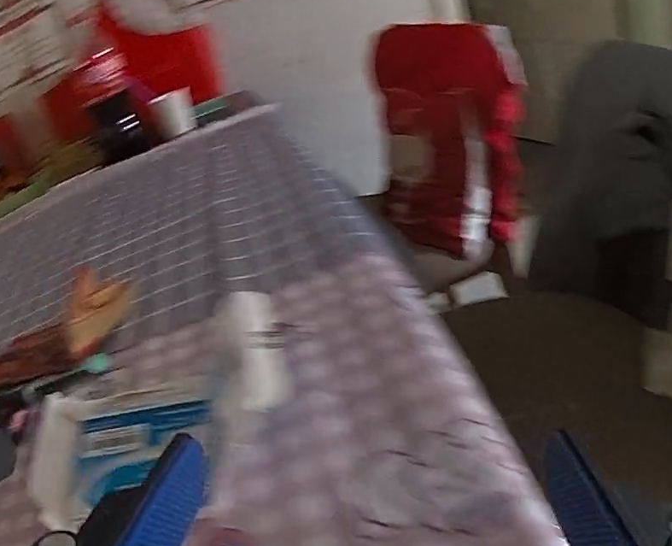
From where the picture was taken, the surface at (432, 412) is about 267 millimeters away.
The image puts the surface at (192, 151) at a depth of 868 millimeters.
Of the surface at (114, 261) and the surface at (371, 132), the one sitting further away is the surface at (371, 132).
